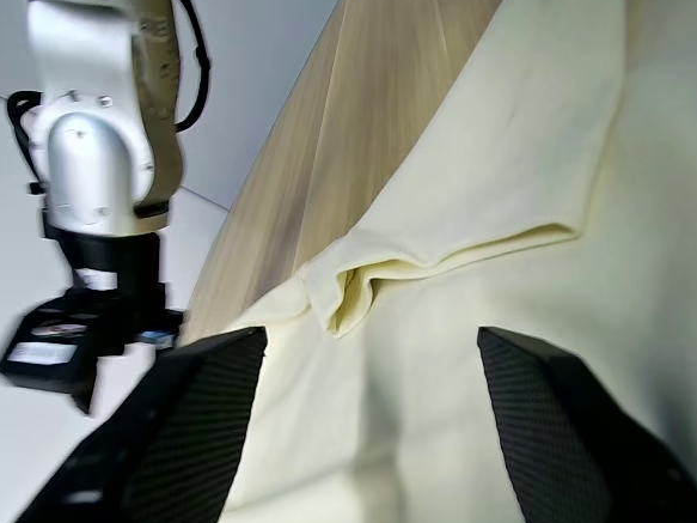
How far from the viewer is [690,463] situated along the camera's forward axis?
3.26 inches

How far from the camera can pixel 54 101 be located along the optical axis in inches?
7.91

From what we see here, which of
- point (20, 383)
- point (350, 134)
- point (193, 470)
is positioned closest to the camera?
point (193, 470)

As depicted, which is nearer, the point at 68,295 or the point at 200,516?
the point at 200,516

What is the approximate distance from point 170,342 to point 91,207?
0.11 meters

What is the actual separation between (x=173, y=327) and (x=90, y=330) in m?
0.06

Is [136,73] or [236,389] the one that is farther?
[136,73]

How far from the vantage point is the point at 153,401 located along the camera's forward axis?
0.06 m

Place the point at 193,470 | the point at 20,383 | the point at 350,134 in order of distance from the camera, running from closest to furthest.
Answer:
the point at 193,470, the point at 20,383, the point at 350,134

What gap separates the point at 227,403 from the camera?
7.9 cm

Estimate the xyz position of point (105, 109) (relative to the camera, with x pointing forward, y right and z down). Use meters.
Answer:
(0.203, -0.126, -0.078)

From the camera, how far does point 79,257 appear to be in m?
0.23

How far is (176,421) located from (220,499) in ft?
0.09

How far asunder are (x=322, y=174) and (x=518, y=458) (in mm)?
349

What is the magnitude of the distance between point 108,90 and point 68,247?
0.314ft

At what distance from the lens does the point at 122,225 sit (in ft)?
0.74

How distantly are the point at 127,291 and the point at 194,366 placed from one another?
0.21 meters

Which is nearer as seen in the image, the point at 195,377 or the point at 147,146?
the point at 195,377

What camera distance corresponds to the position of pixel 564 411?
0.187ft

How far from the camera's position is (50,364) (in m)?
0.19

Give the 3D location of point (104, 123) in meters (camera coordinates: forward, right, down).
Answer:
(0.205, -0.128, -0.072)

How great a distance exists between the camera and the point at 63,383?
0.18m

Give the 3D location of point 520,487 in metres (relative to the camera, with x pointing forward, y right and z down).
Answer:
(0.072, 0.037, 0.048)
